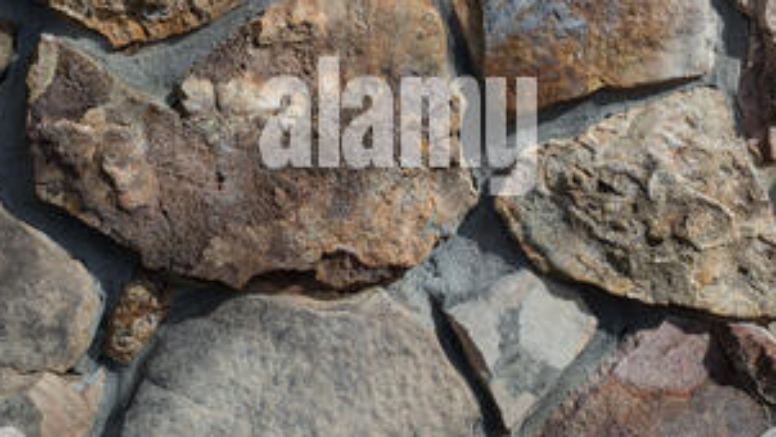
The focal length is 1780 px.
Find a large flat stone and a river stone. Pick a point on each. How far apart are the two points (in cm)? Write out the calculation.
Large flat stone: pixel (301, 415), depth ≈ 156.5 cm
River stone: pixel (219, 150), depth ≈ 153.6 cm
Difference across the image ≈ 24.2 cm
Depth difference = 156.5 - 153.6 = 2.9 cm
Distance = √(difference across the image² + depth difference²) = √(24.2² + 2.9²) = 24.4 cm
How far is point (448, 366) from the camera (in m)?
1.59
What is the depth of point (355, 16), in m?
1.54
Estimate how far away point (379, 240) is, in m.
1.56
